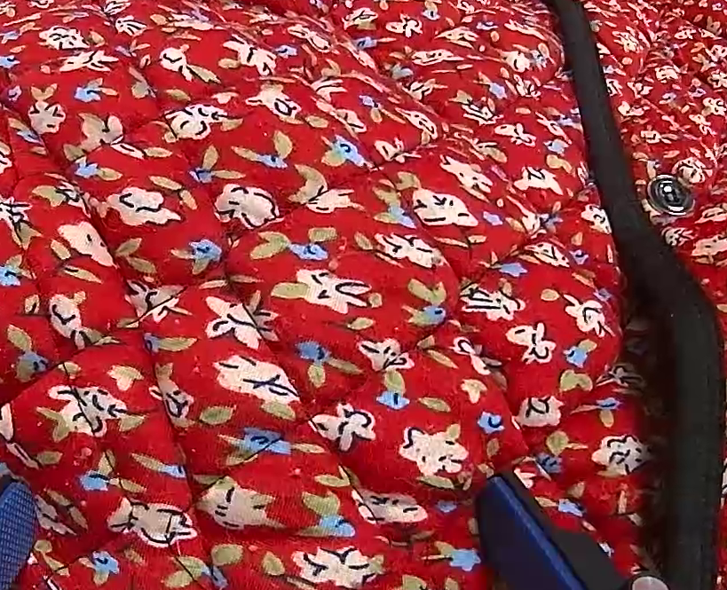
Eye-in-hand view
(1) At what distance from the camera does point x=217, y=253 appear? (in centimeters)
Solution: 12.1 cm
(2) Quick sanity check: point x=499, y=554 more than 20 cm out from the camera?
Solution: no
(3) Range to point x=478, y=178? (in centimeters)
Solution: 15.3 cm
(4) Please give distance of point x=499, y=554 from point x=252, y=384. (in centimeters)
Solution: 6.1 cm
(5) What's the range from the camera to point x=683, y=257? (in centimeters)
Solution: 14.3 cm
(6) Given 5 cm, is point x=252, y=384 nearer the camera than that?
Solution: no
